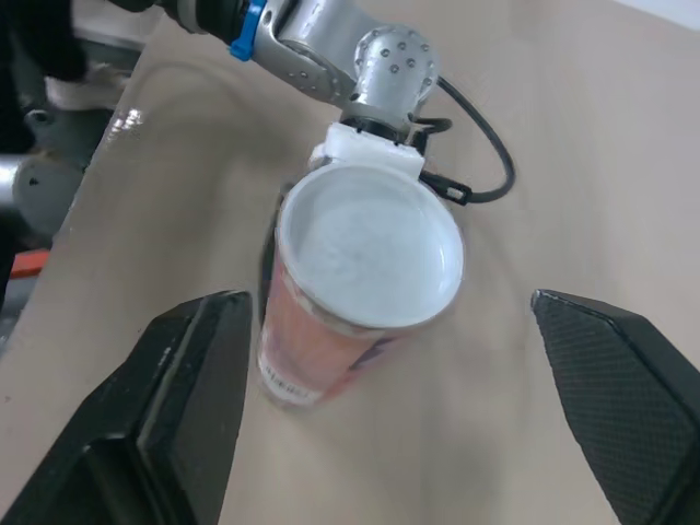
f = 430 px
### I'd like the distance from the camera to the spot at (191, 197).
From the viewpoint of this photo, the spot at (191, 197) is 27.8 cm away.

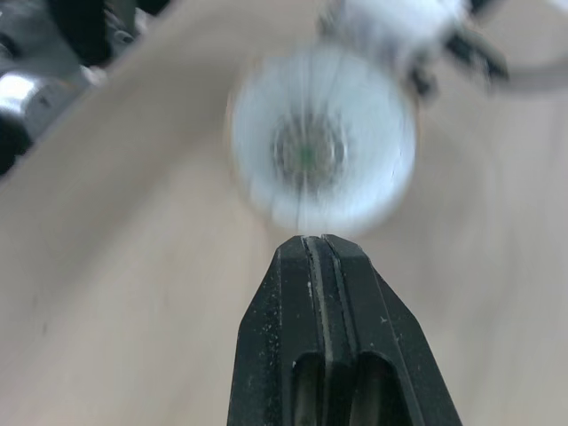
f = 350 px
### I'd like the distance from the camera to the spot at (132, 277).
From the viewpoint of this photo, the spot at (132, 277) is 21.5 cm away.

